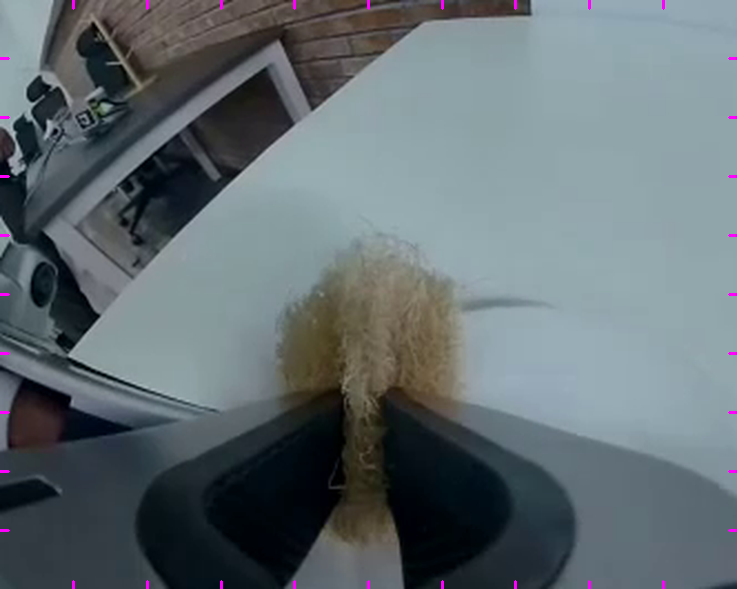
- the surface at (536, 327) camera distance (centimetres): 12.9
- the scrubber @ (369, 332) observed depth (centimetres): 11.1
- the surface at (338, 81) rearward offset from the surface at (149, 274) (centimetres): 56.2
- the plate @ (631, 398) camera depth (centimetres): 10.4
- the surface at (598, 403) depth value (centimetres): 10.7
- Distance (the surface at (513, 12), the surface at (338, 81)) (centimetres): 50.6
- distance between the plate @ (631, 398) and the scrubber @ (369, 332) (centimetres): 9.7
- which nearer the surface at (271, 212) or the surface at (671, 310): surface at (671, 310)
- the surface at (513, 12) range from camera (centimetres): 42.4
